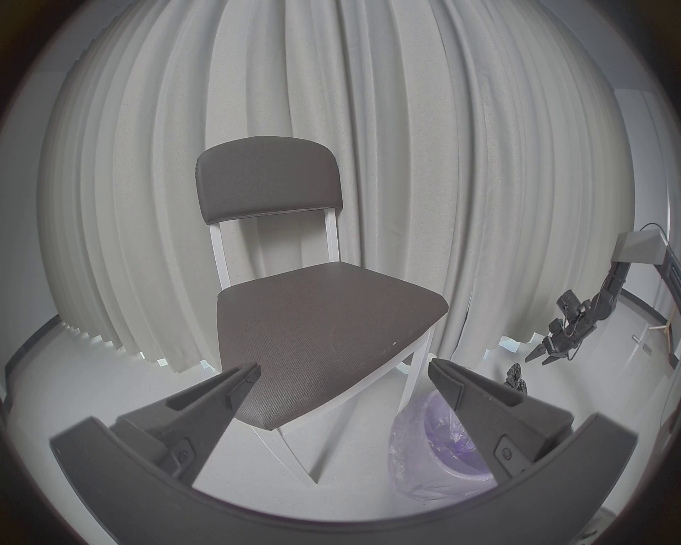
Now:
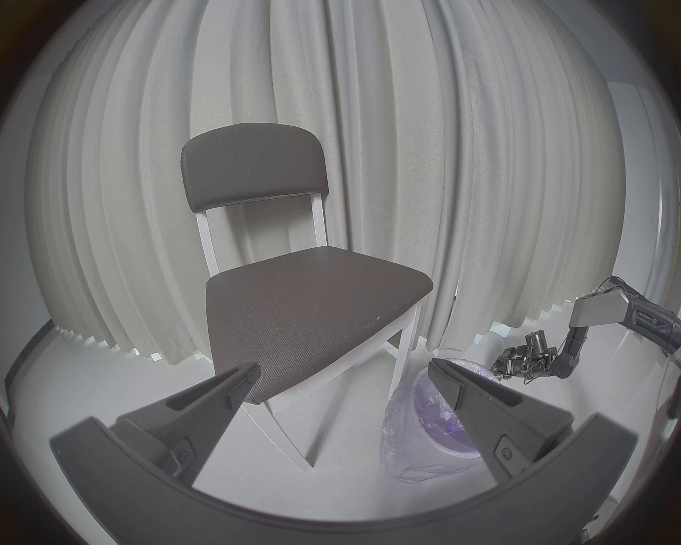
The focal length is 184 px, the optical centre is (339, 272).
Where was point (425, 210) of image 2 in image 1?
[439, 228]
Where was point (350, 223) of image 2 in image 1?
[364, 240]
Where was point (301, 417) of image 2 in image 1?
[307, 433]
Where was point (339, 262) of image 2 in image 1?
[352, 279]
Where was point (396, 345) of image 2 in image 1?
[408, 363]
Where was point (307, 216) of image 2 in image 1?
[320, 231]
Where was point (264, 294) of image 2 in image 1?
[277, 313]
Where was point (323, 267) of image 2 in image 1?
[336, 285]
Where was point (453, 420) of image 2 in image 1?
[462, 442]
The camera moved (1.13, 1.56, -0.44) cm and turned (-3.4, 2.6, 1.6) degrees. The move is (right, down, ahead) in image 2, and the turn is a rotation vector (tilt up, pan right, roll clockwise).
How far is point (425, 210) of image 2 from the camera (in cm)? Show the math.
In image 1: (439, 228)
Lens distortion: too large to triangulate
Depth ≈ 48.1 cm
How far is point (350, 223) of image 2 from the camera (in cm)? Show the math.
In image 1: (364, 240)
Lens distortion: small
Without the rotation = (364, 240) rotated by (3.4, -2.6, -1.6) degrees = (355, 228)
Disparity in x = 355 - 350 = 5 px, too small to triangulate
Depth ≈ 51.1 cm
